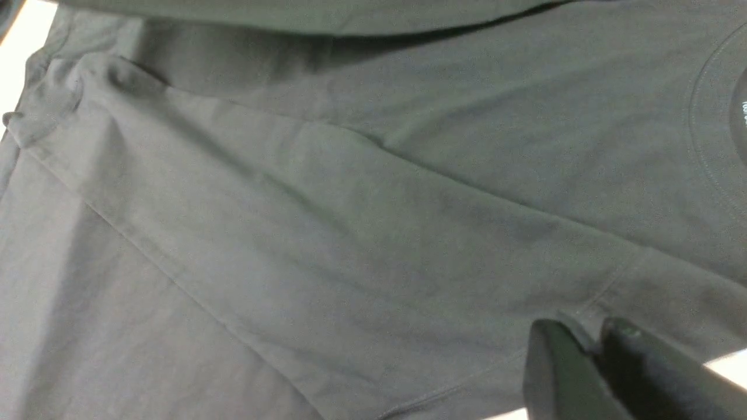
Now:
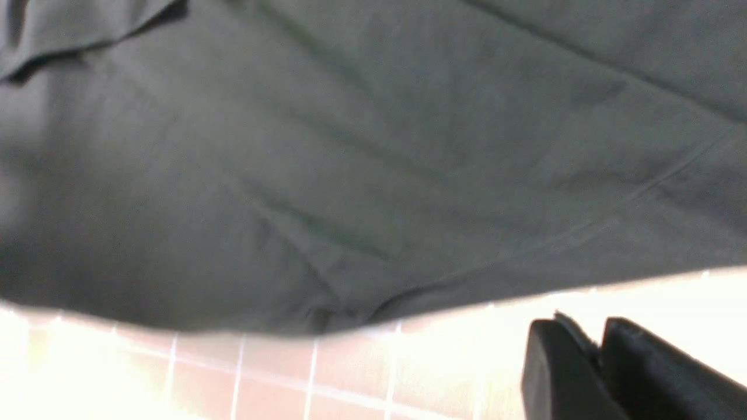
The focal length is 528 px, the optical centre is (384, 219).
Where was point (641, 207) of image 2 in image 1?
[585, 321]
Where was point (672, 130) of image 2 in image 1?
[600, 258]
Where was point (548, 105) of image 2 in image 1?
[499, 243]
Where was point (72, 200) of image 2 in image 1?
[75, 346]
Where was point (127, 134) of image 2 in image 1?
[138, 284]
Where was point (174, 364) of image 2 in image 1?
out of view
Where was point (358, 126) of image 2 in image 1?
[344, 266]
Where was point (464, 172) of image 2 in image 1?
[435, 300]
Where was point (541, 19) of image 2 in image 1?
[487, 181]
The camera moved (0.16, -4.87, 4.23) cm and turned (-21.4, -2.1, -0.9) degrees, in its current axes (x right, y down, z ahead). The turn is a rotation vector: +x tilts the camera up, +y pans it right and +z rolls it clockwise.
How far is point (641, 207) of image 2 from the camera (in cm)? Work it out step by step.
Same point in image 1: (585, 321)
Lens distortion: small
Corrected for the turn = (585, 321) rotated by (21.4, 2.1, 0.9) degrees = (607, 125)
Shift in y = 125 - 207 = -82 px
Pixels from centre = 125 - 219 = -94 px
Depth = (focal length * move down - pixels from centre * move ahead) / shift = (528 * (-4.87) - (-94) * 4.23) / (-82) = (-2571.36 - (-397.62)) / (-82) = -2173.74 / (-82) = 26.5 cm
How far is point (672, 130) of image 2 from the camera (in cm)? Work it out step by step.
Same point in image 1: (600, 258)
Lens distortion: small
Corrected for the turn = (600, 258) rotated by (21.4, 2.1, 0.9) degrees = (634, 59)
Shift in y = 59 - 130 = -71 px
Pixels from centre = 59 - 219 = -160 px
Depth = (focal length * move down - pixels from centre * move ahead) / shift = (528 * (-4.87) - (-160) * 4.23) / (-71) = (-2571.36 - (-676.8)) / (-71) = -1894.56 / (-71) = 26.7 cm
